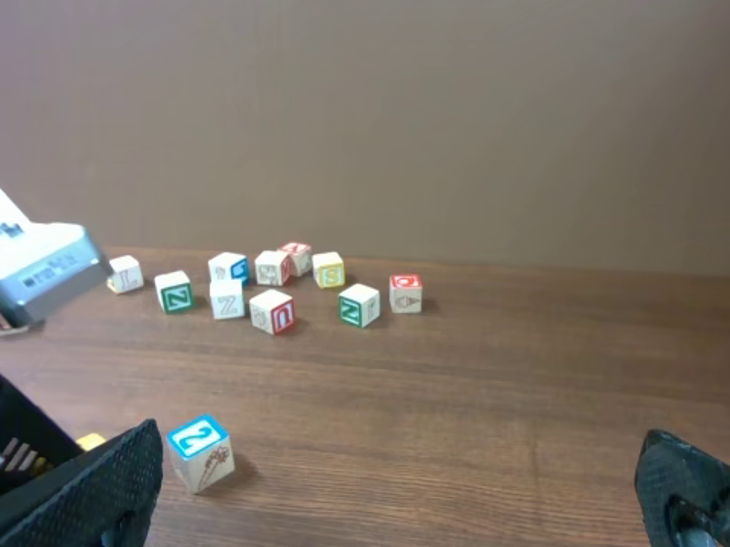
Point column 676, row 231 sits 22.3 in from the camera.
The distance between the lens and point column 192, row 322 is 19.9 in.
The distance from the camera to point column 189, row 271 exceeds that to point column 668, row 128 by 3.7 in.
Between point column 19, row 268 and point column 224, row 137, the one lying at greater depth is point column 224, row 137.
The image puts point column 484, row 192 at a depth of 23.0 in.
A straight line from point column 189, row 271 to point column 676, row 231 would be 23.3 in long.
